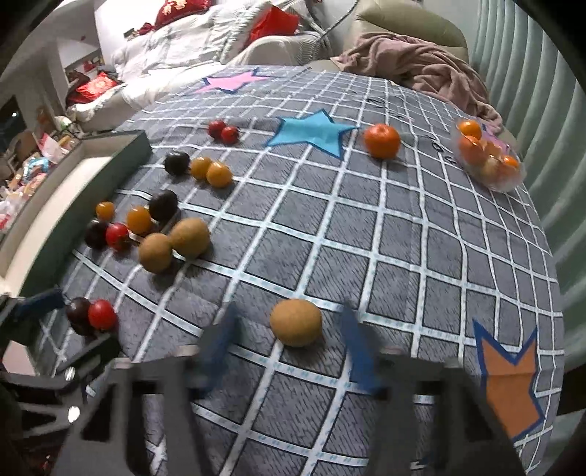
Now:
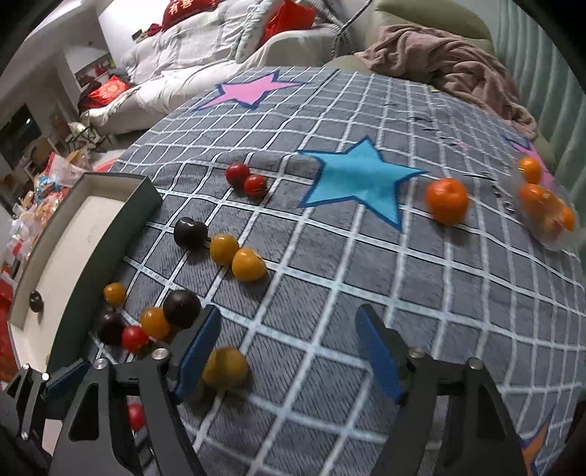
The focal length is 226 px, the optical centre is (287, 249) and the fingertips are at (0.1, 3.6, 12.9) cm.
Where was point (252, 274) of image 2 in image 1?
[222, 176]
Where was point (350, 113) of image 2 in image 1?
[312, 96]
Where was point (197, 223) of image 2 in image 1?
[183, 154]
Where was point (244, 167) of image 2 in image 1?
[222, 123]
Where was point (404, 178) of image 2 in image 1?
[347, 130]
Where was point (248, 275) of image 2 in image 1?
[218, 178]
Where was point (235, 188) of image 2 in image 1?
[213, 139]
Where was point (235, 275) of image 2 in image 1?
[208, 181]
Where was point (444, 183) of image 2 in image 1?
[377, 127]
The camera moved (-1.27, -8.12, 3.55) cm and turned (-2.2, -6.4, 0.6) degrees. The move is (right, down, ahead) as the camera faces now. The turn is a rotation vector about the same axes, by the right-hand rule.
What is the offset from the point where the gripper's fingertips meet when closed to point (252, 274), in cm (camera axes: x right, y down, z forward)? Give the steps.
Match in image 1: (222, 176)
Lens distortion: small
Without the rotation = (222, 176) rotated by (2.2, 6.4, -0.6) degrees = (247, 169)
Disparity in y = 169 - 274 = -105 px
Pixels from centre = 169 - 249 = -80 px
Depth = (focal length · move down - pixels from centre · move ahead) / disparity = (226 · (-8.12) - (-80) · 3.55) / (-105) = (-1835.12 - (-284)) / (-105) = -1551.12 / (-105) = 14.8 cm
Right of the camera = (x - centre x) · depth / focal length = (252 - 287) · 14.8 / 226 = -2.3 cm
Down from the camera = (y - centre y) · depth / focal length = (274 - 249) · 14.8 / 226 = 1.6 cm
From the fingertips = (right, down, depth) - fingertips = (-2.3, 1.6, 14.8) - (0.1, 3.6, 12.9) = (-2.4, -2.0, 1.9) cm
Between the fingers? no
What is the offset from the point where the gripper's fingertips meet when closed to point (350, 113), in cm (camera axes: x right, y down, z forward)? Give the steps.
Match in image 1: (312, 96)
Lens distortion: too large to triangulate
Depth ≈ 25.7 cm
Right of the camera ≈ 8.5 cm
Down from the camera ≈ -18.4 cm
From the fingertips = (right, down, depth) - fingertips = (8.5, -18.4, 25.7) - (0.1, 3.6, 12.9) = (8.4, -22.0, 12.8) cm
Between the fingers? no
